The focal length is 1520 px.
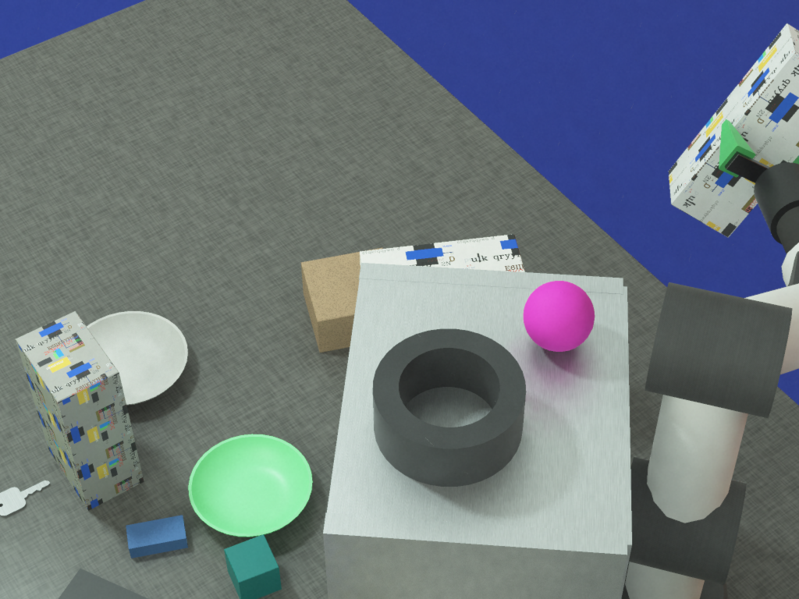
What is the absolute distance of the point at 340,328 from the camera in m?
1.604

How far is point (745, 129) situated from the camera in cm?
151.9

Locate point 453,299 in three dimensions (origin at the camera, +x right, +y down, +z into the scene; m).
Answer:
(0.045, 0.000, 1.259)

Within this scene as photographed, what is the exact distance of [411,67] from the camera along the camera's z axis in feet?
6.368

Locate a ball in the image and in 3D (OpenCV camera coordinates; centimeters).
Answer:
[559,316], at (12.4, 1.3, 117.9)

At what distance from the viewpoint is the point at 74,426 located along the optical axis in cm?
139.7

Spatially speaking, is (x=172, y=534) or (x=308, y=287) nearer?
(x=172, y=534)

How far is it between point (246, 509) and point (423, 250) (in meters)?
0.309

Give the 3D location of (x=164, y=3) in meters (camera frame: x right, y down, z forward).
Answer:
(-0.315, -0.397, 2.032)

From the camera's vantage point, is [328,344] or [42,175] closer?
[328,344]

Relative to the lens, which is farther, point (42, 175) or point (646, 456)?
point (42, 175)

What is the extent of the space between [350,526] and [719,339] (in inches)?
12.46

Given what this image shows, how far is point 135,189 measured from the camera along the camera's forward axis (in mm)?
1795

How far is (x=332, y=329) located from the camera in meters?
1.601

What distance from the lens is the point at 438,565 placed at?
1125mm

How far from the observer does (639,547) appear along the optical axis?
1.283 metres

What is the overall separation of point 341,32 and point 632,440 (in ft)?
2.408

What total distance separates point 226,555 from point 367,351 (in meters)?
0.306
